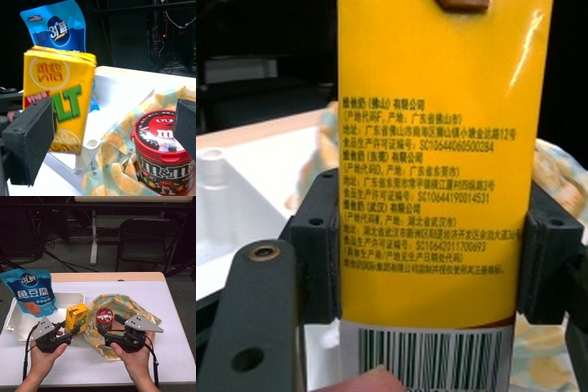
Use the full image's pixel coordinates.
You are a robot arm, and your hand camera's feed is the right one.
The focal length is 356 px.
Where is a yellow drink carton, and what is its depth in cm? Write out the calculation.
Pixel: (443, 164)
Opposite edges: (340, 195), (528, 195)
Size in the image = 528 - 340 = 188 px
Actual size ≈ 4.3 cm
Distance = focal length * actual size / size in the image = 356 * 4.3 / 188 = 8.1 cm
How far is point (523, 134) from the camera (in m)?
0.078
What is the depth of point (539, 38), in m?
0.074
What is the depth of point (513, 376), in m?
0.187
